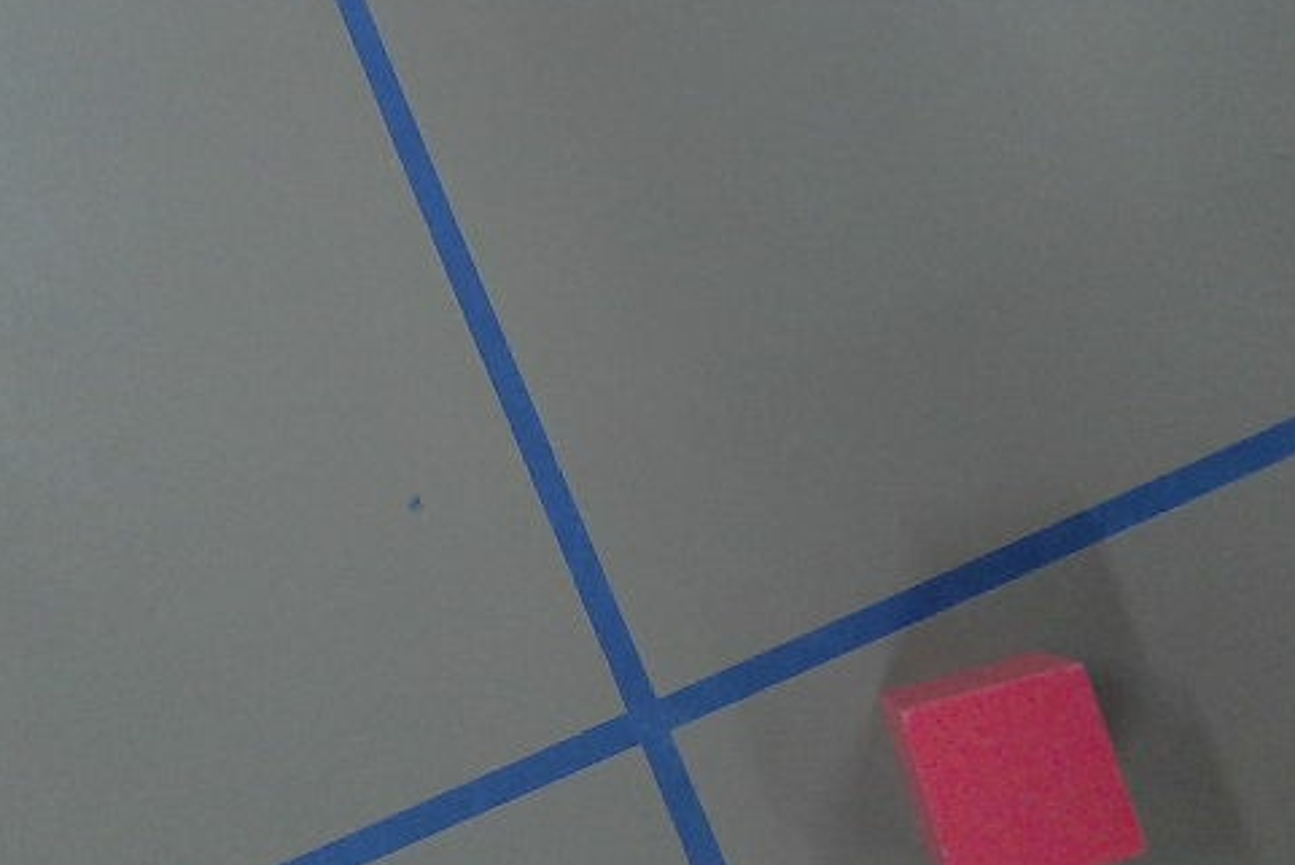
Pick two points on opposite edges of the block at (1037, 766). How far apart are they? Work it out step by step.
Real size ≈ 5.4 cm
Endpoints: (920, 805), (1114, 741)
Apparent size = sqrt((1114 - 920)^2 + (805 - 741)^2) = 204 px
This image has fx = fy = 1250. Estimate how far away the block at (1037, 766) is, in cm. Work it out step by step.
Distance from the camera = focal length * real size / apparent size = 1250 * 5.4 / 204 = 33.1 cm
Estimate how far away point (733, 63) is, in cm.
43.7
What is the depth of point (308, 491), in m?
0.423
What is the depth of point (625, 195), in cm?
43.2
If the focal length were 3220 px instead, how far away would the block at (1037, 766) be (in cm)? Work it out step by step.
Distance from the camera = focal length * real size / apparent size = 3220 * 5.4 / 204 = 85.2 cm
